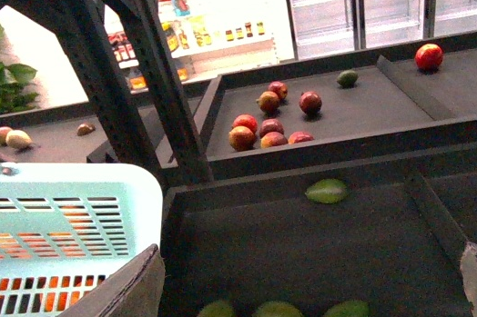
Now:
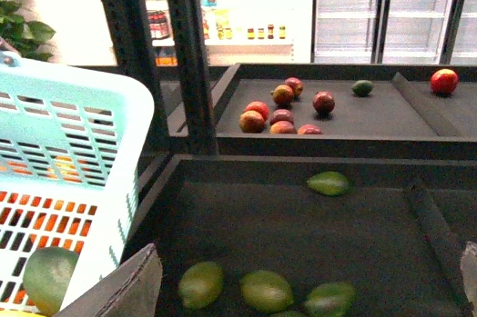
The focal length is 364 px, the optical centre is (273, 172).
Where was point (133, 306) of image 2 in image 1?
on the gripper
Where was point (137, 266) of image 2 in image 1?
on the gripper
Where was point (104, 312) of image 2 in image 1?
on the gripper
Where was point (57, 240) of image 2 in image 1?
out of view
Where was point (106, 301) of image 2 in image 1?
on the gripper
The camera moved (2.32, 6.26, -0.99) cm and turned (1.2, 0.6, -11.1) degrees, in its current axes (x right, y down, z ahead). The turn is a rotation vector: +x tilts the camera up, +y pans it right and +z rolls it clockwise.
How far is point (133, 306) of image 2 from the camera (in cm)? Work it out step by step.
Match in image 1: it moves with the camera, so can't triangulate
Depth ≈ 8.3 cm
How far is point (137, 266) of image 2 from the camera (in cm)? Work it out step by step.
Match in image 1: it moves with the camera, so can't triangulate
Depth ≈ 8.6 cm
